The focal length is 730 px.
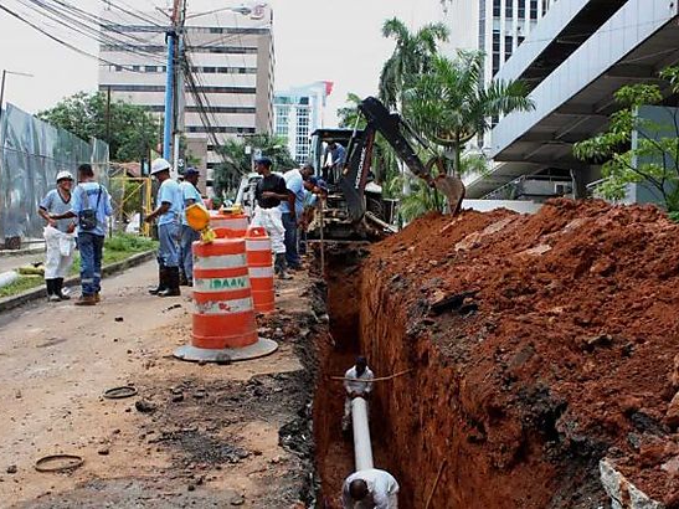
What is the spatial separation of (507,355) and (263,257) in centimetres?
418

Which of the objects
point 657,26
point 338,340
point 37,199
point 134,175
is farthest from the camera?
point 134,175

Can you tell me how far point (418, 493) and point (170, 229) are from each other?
508 centimetres

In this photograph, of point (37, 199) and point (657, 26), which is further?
point (37, 199)

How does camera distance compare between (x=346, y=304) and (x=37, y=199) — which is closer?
(x=346, y=304)

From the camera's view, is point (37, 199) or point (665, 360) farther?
point (37, 199)

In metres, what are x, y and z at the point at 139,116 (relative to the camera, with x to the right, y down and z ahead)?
(-15.19, -10.53, 55.91)

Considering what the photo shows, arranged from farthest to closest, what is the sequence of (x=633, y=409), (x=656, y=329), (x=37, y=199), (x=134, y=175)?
1. (x=134, y=175)
2. (x=37, y=199)
3. (x=656, y=329)
4. (x=633, y=409)

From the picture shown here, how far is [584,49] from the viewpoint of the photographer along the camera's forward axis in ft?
66.0

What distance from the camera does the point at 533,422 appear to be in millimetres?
3496

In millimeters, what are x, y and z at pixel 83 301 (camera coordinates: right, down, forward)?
(-3186, 581, 9190)

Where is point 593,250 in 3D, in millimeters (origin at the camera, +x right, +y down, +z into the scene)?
(1882, -32, 5323)

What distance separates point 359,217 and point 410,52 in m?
21.8

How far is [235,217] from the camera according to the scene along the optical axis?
7289 millimetres

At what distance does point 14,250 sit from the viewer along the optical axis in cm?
1707

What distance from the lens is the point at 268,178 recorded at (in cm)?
1017

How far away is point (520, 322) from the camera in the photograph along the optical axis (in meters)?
4.57

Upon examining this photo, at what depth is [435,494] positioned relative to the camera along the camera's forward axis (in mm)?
5039

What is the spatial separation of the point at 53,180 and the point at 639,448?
800 inches

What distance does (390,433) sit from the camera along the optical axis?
7.21 m

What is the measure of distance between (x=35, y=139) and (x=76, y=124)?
3757 centimetres

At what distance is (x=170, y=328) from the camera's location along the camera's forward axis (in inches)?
289

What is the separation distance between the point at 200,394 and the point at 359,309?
326 inches
